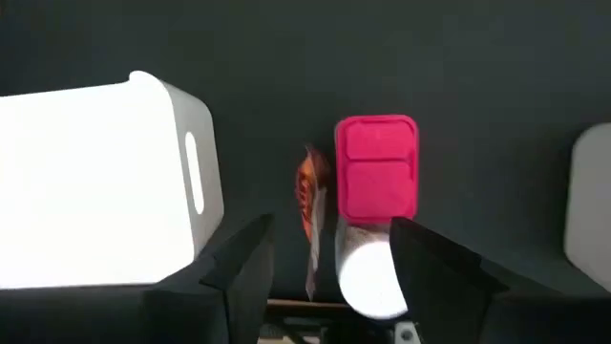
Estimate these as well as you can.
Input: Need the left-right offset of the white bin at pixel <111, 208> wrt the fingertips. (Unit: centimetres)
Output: 14.5 centimetres left
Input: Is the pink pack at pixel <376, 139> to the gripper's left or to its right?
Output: right
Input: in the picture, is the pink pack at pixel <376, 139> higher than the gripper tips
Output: yes
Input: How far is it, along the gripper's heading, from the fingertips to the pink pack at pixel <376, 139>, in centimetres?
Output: 8.2 centimetres
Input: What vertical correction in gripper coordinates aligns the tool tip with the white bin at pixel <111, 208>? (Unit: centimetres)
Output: 4.2 centimetres down
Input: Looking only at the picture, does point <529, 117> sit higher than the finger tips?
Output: yes
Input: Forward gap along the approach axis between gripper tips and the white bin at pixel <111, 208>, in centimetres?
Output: 9.5 centimetres
